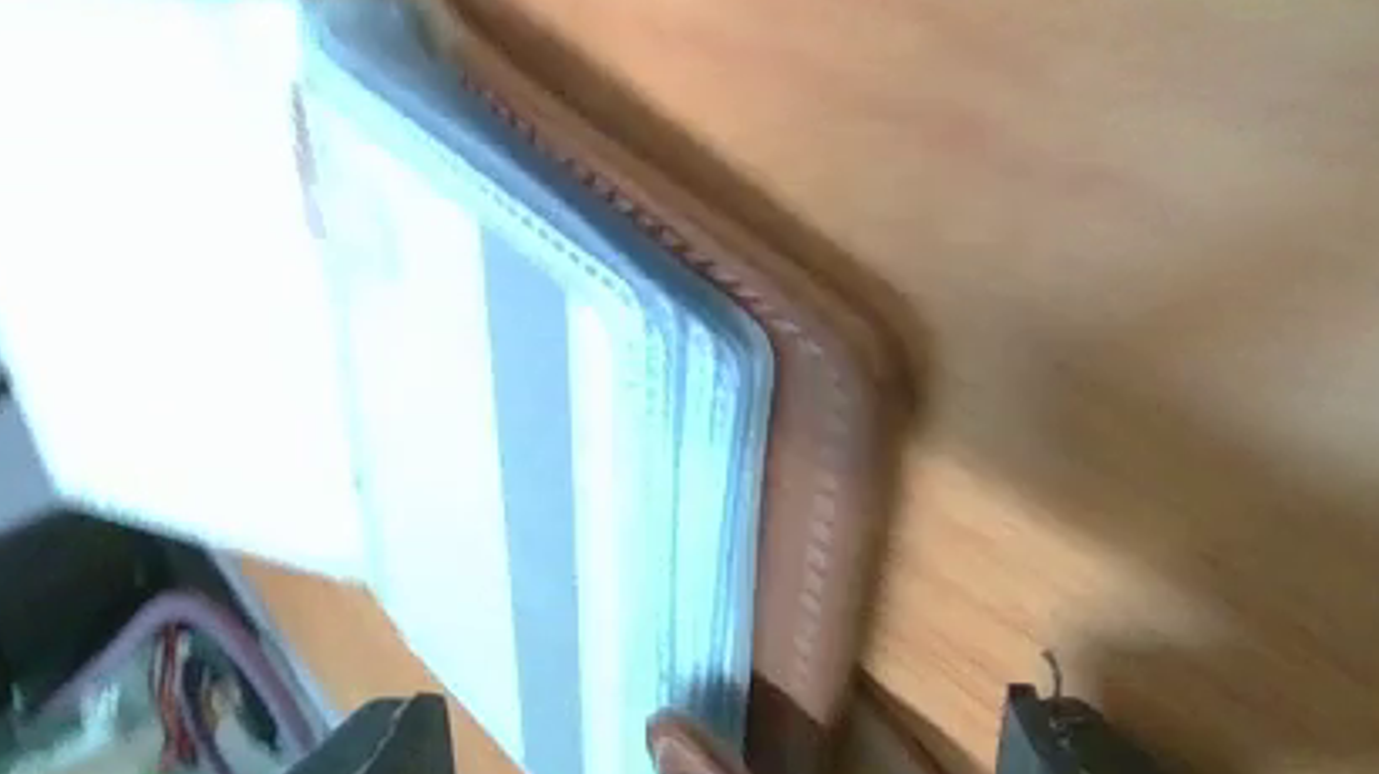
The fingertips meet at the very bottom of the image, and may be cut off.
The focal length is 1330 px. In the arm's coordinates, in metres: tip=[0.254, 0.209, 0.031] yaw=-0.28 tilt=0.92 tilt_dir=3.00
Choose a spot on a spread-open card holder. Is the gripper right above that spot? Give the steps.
Spread-open card holder: at (573, 405)
Spot straight below the gripper: (948, 624)
Gap right in the picture ≈ -0.033 m
Gap up in the picture ≈ 0.009 m
Picture right, in the arm's axes = (cos(yaw), sin(yaw)) = (cos(-0.28), sin(-0.28)) = (0.961, -0.276)
Picture up, in the arm's axes = (-sin(yaw), cos(yaw)) = (0.276, 0.961)
Move = gap right · picture right + gap up · picture up = -0.033 · (0.961, -0.276) + 0.009 · (0.276, 0.961) = (-0.029, 0.018) m
Target = tip + move = (0.254, 0.209) + (-0.029, 0.018) = (0.225, 0.227) m
Length of the move = √((-0.029)² + 0.018²) = 0.034 m
Lined up (within 0.02 m)? 0.034 ≥ 0.02, so no
